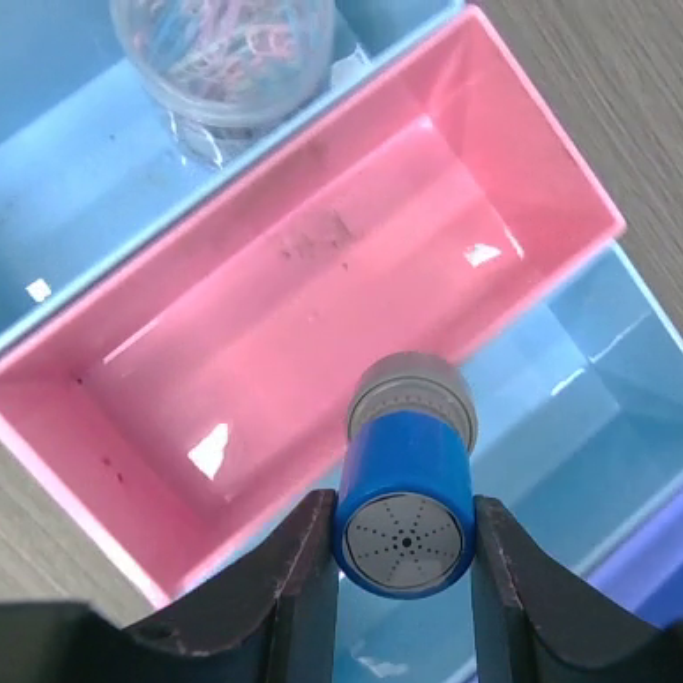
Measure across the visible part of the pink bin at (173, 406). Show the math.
Actual span ≈ 16.3 cm
Edge pixels: (58, 499), (556, 125)
Span in pixels = √((556 - 58)² + (499 - 125)²) = 623 px
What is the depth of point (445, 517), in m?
0.13
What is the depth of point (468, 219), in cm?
25.8
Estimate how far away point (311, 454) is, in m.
0.22
